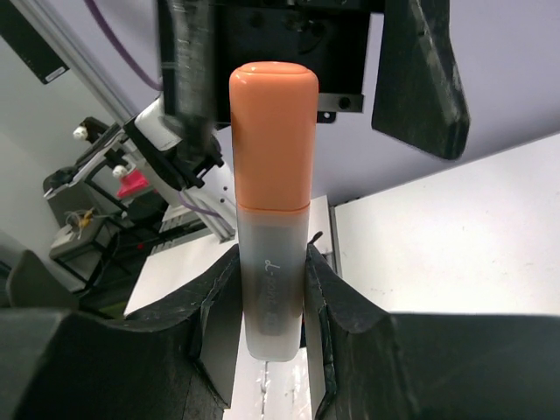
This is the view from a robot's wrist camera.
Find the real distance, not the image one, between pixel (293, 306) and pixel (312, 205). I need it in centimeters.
75.8cm.
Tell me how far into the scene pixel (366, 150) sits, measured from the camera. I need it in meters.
0.795m.
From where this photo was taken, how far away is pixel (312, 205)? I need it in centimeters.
88.2cm.
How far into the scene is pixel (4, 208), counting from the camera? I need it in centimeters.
218.3cm.
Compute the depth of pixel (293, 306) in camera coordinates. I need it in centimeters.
12.7cm.
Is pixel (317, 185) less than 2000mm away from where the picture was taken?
Yes.
